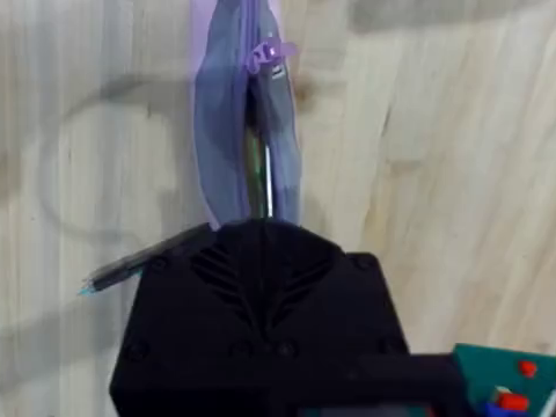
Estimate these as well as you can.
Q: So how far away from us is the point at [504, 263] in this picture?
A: 47.1 centimeters from the camera.
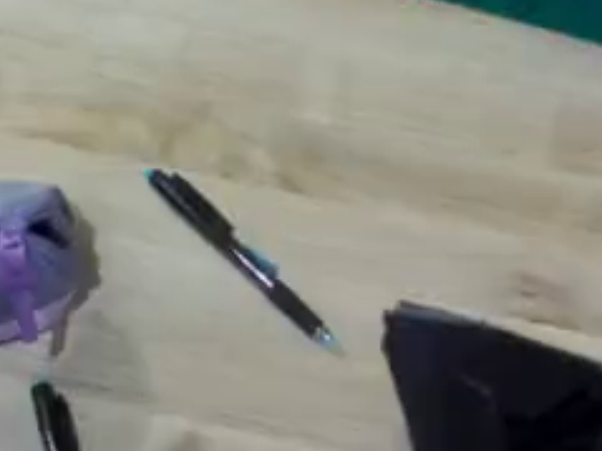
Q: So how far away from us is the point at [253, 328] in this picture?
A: 50.1 centimeters from the camera.
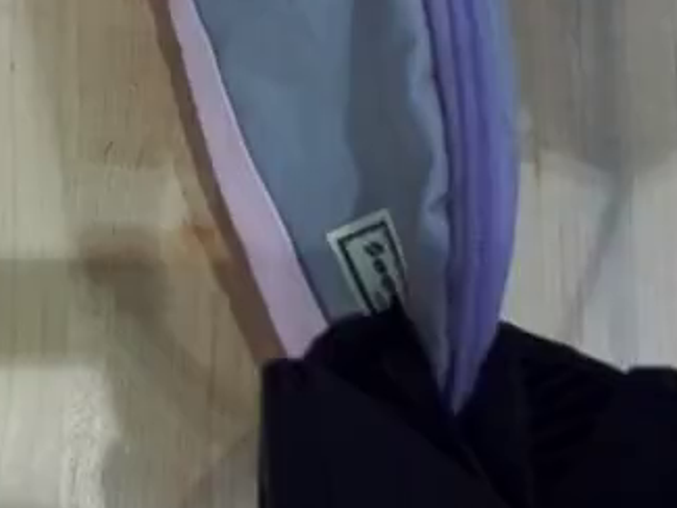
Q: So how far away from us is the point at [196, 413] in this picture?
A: 23.8 centimeters from the camera.
